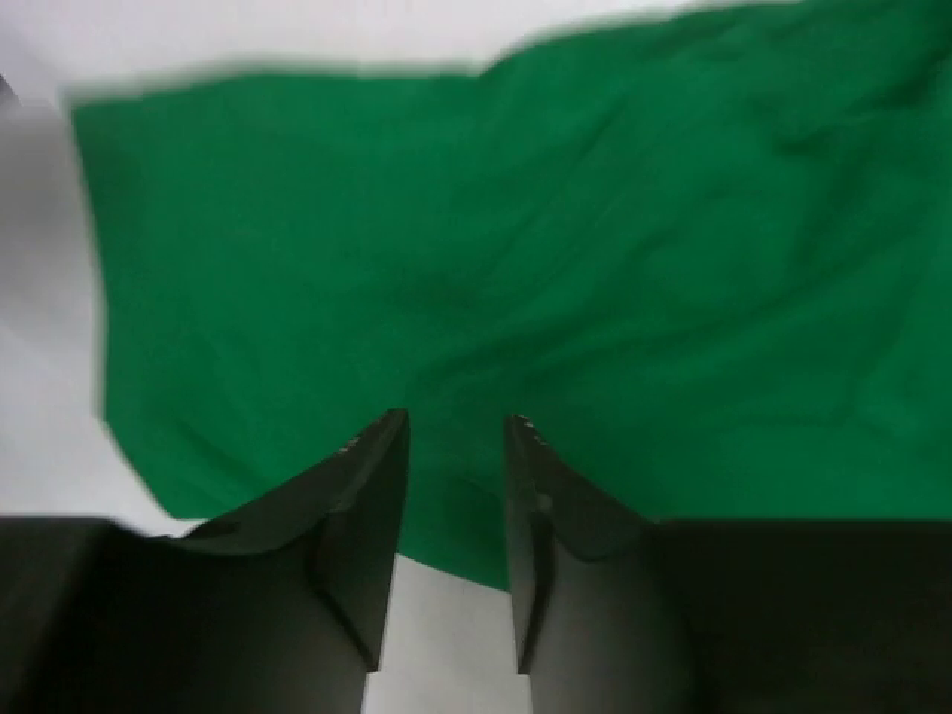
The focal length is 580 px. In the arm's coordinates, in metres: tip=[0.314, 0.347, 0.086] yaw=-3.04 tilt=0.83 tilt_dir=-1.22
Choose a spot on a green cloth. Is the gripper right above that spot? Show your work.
Green cloth: at (662, 238)
Where the gripper would land: (504, 397)
Error right in the image ≈ 0.053 m
Error up in the image ≈ 0.054 m
Image right, in the arm's axes = (cos(yaw), sin(yaw)) = (cos(-3.04), sin(-3.04)) = (-0.995, -0.101)
Image up, in the arm's axes = (-sin(yaw), cos(yaw)) = (0.101, -0.995)
Move = error right × image right + error up × image up = 0.053 × (-0.995, -0.101) + 0.054 × (0.101, -0.995) = (-0.047, -0.059) m
Target = tip + move = (0.314, 0.347) + (-0.047, -0.059) = (0.267, 0.288) m
Length of the move = √((-0.047)² + (-0.059)²) = 0.075 m
Lined up (within 0.02 m)? 0.075 ≥ 0.02, so no
